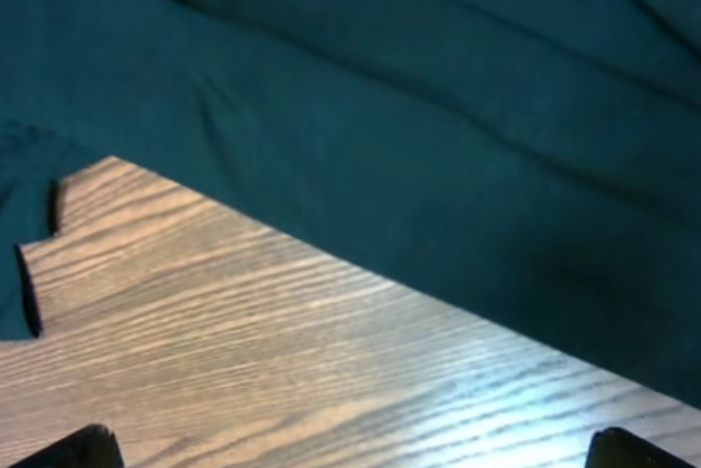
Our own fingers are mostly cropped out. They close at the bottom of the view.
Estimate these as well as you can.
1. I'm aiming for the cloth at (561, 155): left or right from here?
Right
